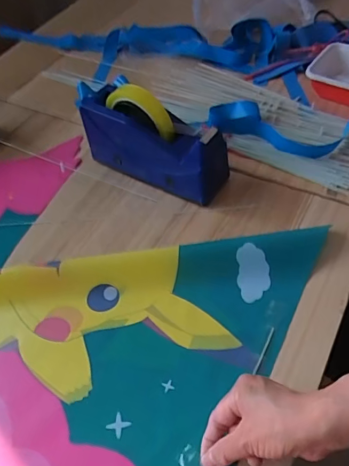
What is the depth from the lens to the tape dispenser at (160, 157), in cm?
57.4
